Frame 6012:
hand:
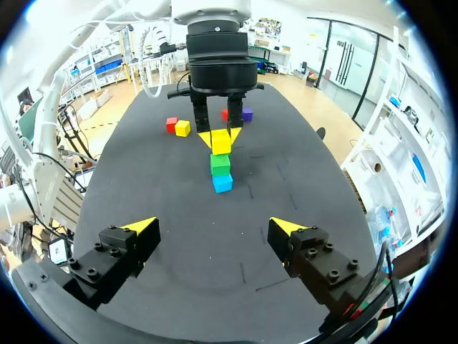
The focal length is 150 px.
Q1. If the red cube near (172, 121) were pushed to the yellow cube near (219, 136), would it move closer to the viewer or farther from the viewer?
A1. closer

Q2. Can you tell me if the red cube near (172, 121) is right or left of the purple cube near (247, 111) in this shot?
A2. left

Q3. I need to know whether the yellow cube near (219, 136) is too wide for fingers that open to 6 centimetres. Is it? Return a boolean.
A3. false

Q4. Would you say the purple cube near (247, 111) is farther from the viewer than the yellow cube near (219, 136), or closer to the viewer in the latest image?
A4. farther

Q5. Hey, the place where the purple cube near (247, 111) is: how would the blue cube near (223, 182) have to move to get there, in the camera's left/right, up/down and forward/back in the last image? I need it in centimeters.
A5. right by 7.6 centimetres, up by 19.1 centimetres, forward by 16.1 centimetres

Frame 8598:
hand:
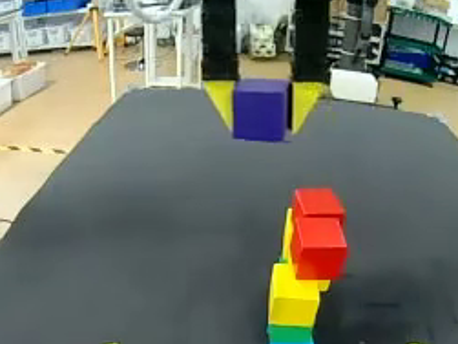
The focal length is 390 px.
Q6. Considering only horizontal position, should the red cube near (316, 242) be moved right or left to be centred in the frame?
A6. left

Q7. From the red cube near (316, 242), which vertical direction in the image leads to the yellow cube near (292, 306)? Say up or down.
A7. down

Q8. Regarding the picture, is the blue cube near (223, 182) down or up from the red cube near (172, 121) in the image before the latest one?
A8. down

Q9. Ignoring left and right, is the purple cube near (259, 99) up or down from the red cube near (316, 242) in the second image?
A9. up

